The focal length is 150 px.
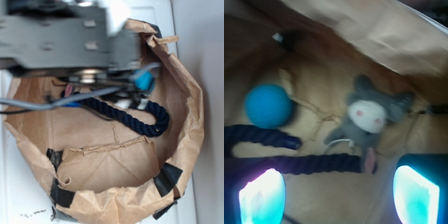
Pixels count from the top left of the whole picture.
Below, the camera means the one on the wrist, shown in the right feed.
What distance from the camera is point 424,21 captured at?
0.211 ft

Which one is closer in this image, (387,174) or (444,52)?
(444,52)

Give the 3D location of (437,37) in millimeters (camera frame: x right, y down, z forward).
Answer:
(43, -32, 63)

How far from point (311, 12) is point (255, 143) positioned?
13.6cm

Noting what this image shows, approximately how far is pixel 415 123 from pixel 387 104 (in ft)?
0.15

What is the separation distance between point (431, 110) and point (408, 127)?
2.8 cm

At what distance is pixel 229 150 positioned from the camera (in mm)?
144

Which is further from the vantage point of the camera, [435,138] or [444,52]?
[435,138]

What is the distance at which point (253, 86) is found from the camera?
15.5 centimetres

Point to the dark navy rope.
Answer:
[284, 163]

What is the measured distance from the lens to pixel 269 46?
15.1 centimetres

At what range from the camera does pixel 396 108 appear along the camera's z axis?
123 mm

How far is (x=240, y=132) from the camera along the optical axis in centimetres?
13.9

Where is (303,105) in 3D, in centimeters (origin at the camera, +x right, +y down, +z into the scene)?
(-3.2, -0.6, 15.2)

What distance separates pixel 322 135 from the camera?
6.17 inches

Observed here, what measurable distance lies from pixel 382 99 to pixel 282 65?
0.10 metres

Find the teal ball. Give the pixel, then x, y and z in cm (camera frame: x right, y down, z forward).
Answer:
(267, 106), at (-6.0, -0.5, 13.2)

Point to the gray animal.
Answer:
[371, 116]

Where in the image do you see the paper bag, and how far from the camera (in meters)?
(401, 37), 0.065 meters

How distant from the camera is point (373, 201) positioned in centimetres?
14.7
